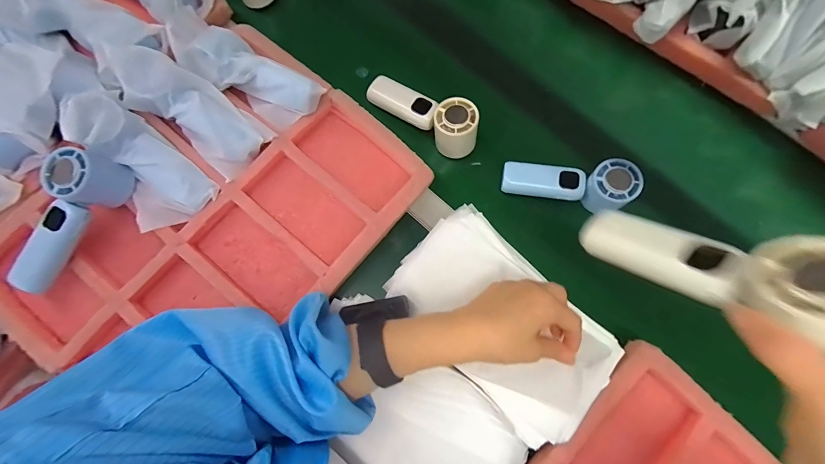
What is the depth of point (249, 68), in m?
0.398
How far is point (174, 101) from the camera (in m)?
0.378
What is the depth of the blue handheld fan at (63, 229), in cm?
38.0
